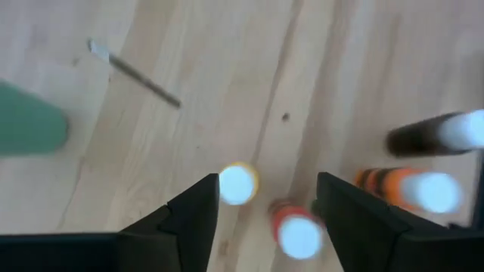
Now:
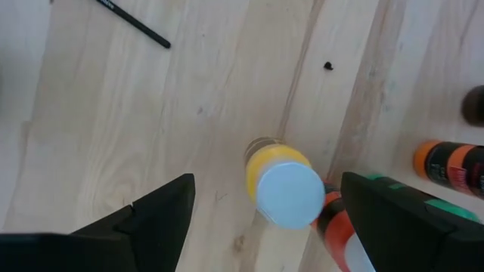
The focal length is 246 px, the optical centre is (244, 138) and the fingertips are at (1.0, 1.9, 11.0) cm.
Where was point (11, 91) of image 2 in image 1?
[76, 137]
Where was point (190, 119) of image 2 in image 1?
[190, 155]
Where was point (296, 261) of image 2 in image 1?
[268, 262]
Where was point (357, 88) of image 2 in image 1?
[306, 133]
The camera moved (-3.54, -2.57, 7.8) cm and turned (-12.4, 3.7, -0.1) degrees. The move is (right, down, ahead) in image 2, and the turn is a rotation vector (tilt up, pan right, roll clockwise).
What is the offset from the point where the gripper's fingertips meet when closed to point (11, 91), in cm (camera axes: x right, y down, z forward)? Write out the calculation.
Match in image 1: (76, 137)
Lens distortion: small
Corrected for the turn = (76, 137) rotated by (12.4, -3.7, 0.1) degrees = (47, 81)
Parallax in x = 47 − 11 = 36 px
Pixels from centre = 47 − 244 = -197 px
Depth = (focal length × move right − pixels from centre × move ahead) / parallax = (246 × (-3.54) − (-197) × 7.8) / 36 = (-870.84 − (-1536.6)) / 36 = 665.76 / 36 = 18.5 cm
Right of the camera ≈ -17.7 cm
Down from the camera ≈ -3.6 cm
From the fingertips = (right, down, depth) − fingertips = (-17.7, -3.6, 18.5) − (1.0, 1.9, 11.0) = (-18.7, -5.5, 7.5) cm
Between the fingers? no
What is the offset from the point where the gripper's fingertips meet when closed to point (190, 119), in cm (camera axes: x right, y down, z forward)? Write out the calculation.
Match in image 1: (190, 155)
Lens distortion: small, but the shift is too small to rely on once the turn is undone
Estimated depth ≈ 18.7 cm
Right of the camera = (x − centre x) × depth / focal length = (190 − 244) × 18.7 / 246 = -4.1 cm
Down from the camera = (y − centre y) × depth / focal length = (119 − 138) × 18.7 / 246 = -1.4 cm
From the fingertips = (right, down, depth) − fingertips = (-4.1, -1.4, 18.7) − (1.0, 1.9, 11.0) = (-5.1, -3.3, 7.7) cm
Between the fingers? no
